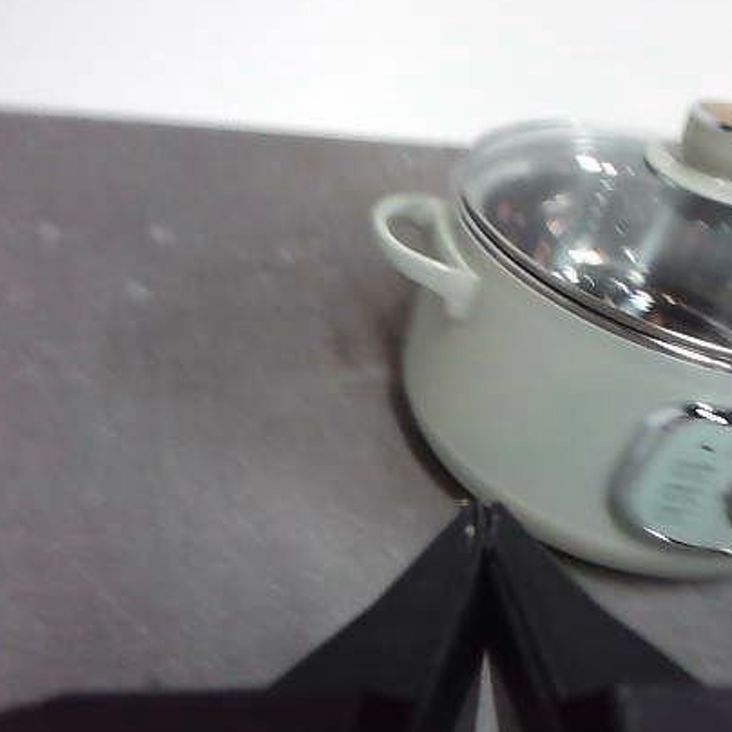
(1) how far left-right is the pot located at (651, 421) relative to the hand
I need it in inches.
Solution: 2.6 to the right
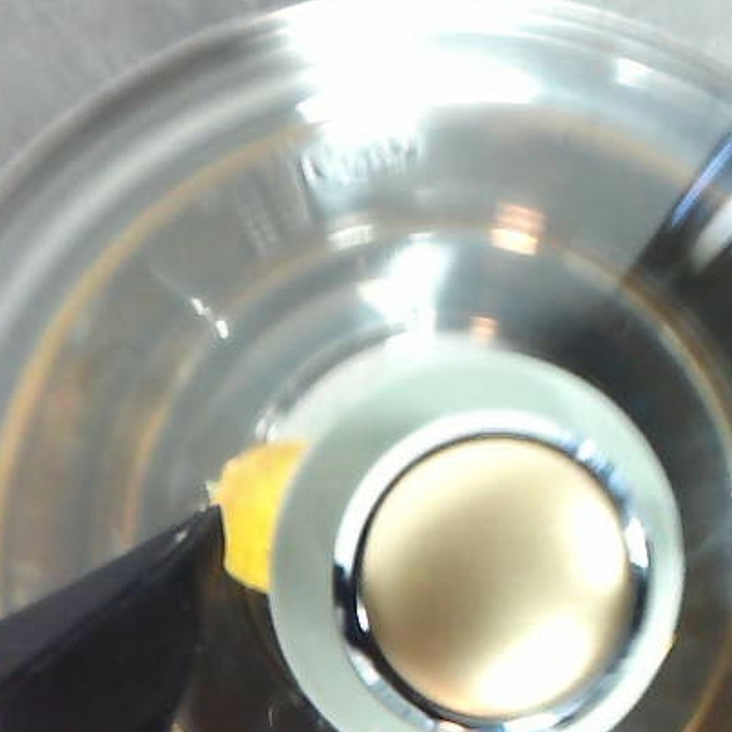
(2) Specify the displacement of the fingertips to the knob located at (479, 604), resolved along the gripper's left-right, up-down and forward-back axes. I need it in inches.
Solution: 0.0 to the left, 0.2 down, 0.5 back
